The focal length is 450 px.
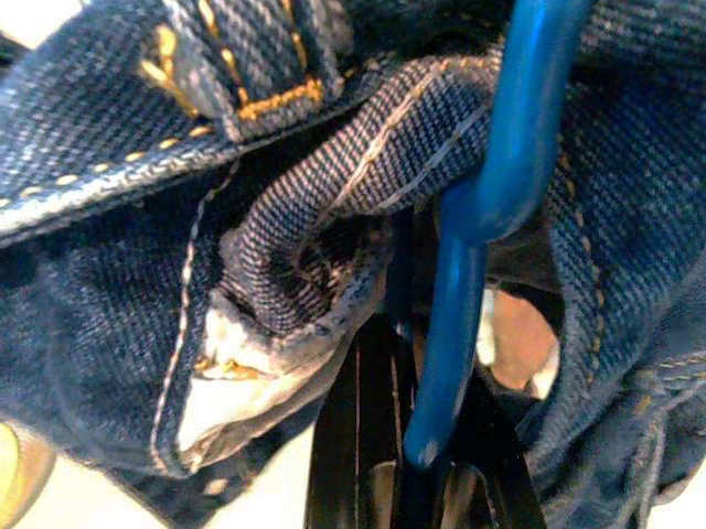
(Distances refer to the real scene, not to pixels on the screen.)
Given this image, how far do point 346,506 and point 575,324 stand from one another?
0.040 meters

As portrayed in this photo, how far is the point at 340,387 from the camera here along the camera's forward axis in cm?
7.5

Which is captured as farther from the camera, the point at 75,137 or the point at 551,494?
the point at 551,494

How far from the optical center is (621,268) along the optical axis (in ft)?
0.200

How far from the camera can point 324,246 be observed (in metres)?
0.067

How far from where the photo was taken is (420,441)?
6.6cm

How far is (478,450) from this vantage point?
0.066 meters

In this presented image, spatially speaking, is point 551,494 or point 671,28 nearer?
point 671,28

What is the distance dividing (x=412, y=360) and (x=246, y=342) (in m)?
0.028

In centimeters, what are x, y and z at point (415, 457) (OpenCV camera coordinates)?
(1.0, 3.0, 6.6)

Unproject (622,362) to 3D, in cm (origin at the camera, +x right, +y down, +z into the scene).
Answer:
(4.2, 1.6, 6.8)

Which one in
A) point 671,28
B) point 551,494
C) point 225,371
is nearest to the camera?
point 671,28

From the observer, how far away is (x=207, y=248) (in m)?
0.064

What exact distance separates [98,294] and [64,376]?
0.019 m

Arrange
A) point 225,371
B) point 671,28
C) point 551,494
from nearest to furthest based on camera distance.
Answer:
1. point 671,28
2. point 225,371
3. point 551,494

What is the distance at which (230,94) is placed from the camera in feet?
0.191

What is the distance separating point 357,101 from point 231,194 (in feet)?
0.069

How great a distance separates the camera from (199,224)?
0.061 m

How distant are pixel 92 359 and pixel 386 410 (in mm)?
49

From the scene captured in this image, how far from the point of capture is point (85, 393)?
0.240ft

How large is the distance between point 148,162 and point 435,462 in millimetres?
56

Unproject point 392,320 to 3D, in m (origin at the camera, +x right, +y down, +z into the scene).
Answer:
(0.008, 0.011, 0.082)
